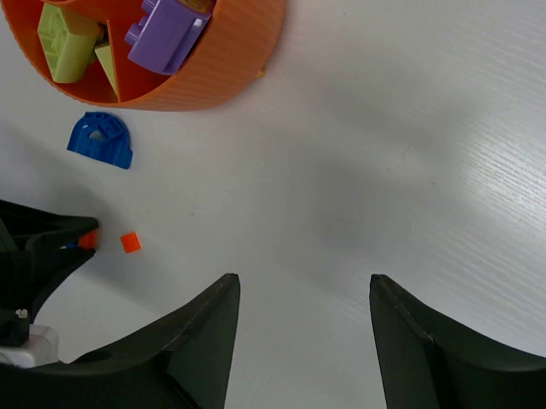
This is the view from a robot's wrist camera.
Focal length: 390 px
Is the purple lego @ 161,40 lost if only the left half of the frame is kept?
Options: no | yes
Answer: no
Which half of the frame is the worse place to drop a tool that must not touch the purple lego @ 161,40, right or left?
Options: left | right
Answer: left
